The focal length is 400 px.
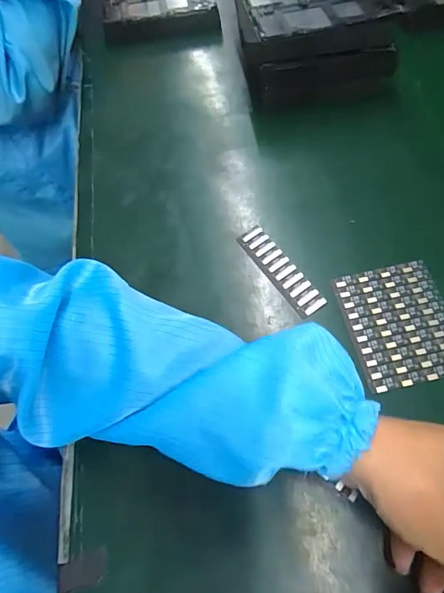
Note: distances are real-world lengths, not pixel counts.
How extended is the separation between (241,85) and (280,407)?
0.400m

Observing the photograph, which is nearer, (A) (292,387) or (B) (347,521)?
(A) (292,387)

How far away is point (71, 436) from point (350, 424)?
0.564ft

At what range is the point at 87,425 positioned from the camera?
0.258 metres

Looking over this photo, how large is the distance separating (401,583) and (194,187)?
1.151ft

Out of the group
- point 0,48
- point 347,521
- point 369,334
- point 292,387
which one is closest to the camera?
point 292,387

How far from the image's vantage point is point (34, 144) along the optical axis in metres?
0.602

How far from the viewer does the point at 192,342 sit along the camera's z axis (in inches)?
9.63

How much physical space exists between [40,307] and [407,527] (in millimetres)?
227

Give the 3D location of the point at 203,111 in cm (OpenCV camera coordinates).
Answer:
(-2.1, -21.4, 45.7)

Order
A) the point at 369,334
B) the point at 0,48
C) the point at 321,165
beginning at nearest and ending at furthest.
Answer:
the point at 369,334
the point at 321,165
the point at 0,48

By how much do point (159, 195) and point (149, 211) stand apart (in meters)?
0.020

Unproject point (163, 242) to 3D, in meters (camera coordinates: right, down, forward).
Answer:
(-0.053, -0.050, 0.371)

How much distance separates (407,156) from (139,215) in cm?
27.7

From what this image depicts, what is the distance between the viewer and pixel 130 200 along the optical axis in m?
0.403

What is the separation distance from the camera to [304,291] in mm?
330

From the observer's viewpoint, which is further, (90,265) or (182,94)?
(182,94)

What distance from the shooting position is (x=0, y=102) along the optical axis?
49.5 centimetres

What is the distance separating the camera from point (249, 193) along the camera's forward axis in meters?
0.387

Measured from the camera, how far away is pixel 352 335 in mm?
311

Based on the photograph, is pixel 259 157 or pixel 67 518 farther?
pixel 259 157

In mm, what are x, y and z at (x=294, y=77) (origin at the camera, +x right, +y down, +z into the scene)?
(77, -231, 407)

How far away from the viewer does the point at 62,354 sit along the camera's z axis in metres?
0.259
